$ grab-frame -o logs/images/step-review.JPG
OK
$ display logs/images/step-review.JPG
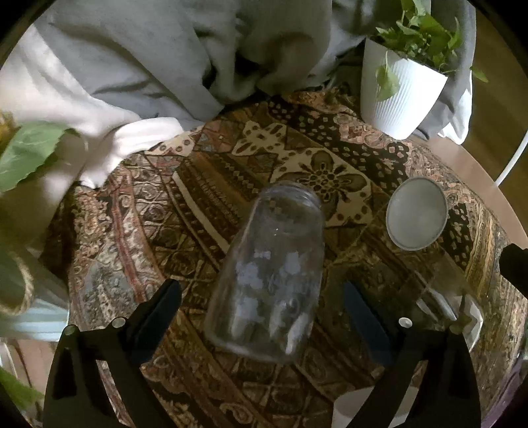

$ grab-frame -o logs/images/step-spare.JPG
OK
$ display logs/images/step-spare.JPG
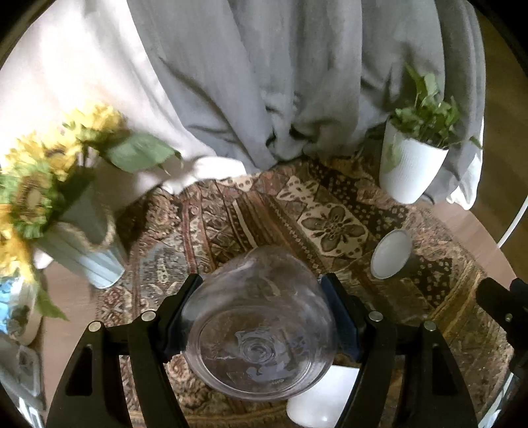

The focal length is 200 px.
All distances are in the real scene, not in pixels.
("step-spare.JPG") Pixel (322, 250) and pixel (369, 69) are 14.9 in apart.
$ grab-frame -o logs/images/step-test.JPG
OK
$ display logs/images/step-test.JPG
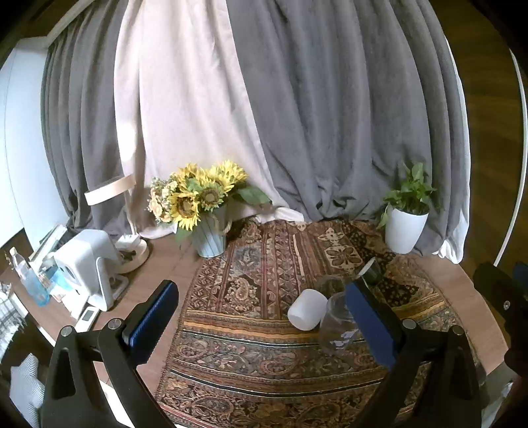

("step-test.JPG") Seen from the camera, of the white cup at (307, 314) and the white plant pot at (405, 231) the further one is the white plant pot.
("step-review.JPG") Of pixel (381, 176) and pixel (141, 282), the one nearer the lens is pixel (141, 282).
